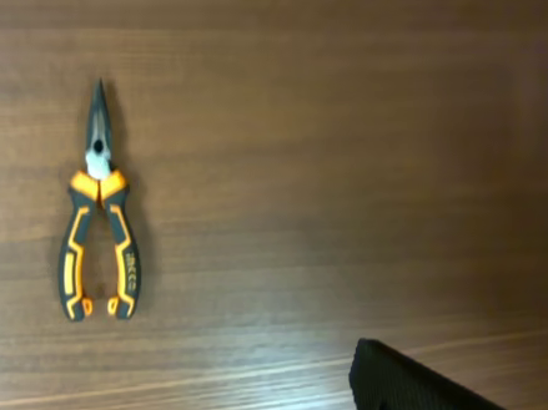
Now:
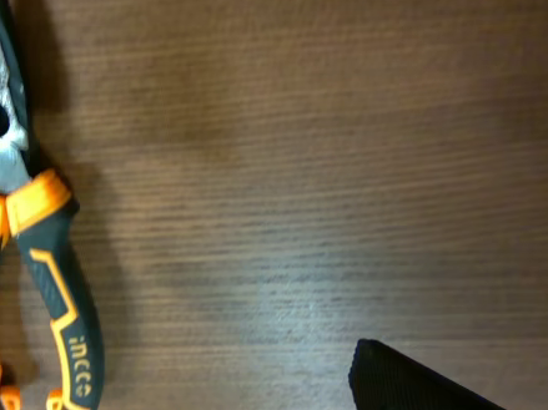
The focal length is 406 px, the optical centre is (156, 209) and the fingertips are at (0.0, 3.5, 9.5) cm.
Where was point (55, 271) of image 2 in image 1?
[121, 217]
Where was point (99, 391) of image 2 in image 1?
[139, 290]
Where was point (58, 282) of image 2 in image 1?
[122, 223]
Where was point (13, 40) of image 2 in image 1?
[107, 114]
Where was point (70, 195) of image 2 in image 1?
[127, 182]
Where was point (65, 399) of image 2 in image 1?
[121, 293]
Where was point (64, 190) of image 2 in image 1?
[125, 179]
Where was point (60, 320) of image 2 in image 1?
[121, 244]
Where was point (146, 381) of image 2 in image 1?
[162, 297]
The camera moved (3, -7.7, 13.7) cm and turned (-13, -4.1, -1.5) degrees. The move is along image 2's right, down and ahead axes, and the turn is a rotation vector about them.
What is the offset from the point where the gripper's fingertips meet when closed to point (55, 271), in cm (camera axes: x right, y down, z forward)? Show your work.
Same point in image 1: (121, 217)
Lens distortion: small
Corrected for the turn = (121, 217) rotated by (13, 4.1, 1.5) degrees = (151, 123)
Shift in y = 123 - 271 = -148 px
Pixels from centre = 123 - 209 = -86 px
Depth = (focal length * move down - pixels from centre * move ahead) / shift = (406 * (-7.7) - (-86) * 13.7) / (-148) = (-3126.2 - (-1178.2)) / (-148) = -1948 / (-148) = 13.2 cm
Right of the camera = (x - centre x) * depth / focal length = (55 - 156) * 13.2 / 406 = -3.3 cm
Down from the camera = (y - centre y) * depth / focal length = (271 - 209) * 13.2 / 406 = 2.0 cm
Offset = (right, down, depth) - fingertips = (-3.3, 2.0, 13.2) - (0.0, 3.5, 9.5) = (-3.3, -1.5, 3.7) cm
If I closed now, would that point be between the fingertips? no
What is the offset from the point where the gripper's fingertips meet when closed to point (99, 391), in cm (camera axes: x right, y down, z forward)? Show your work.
Same point in image 1: (139, 290)
Lens distortion: small
Corrected for the turn = (139, 290) rotated by (13, 4.1, 1.5) degrees = (167, 197)
Shift in y = 197 - 391 = -194 px
Pixels from centre = 197 - 209 = -12 px
Depth = (focal length * move down - pixels from centre * move ahead) / shift = (406 * (-7.7) - (-12) * 13.7) / (-194) = (-3126.2 - (-164.4)) / (-194) = -2961.8 / (-194) = 15.3 cm
Right of the camera = (x - centre x) * depth / focal length = (99 - 156) * 15.3 / 406 = -2.1 cm
Down from the camera = (y - centre y) * depth / focal length = (391 - 209) * 15.3 / 406 = 6.9 cm
Offset = (right, down, depth) - fingertips = (-2.1, 6.9, 15.3) - (0.0, 3.5, 9.5) = (-2.1, 3.4, 5.8) cm
If I closed now, would that point be between the fingertips? no
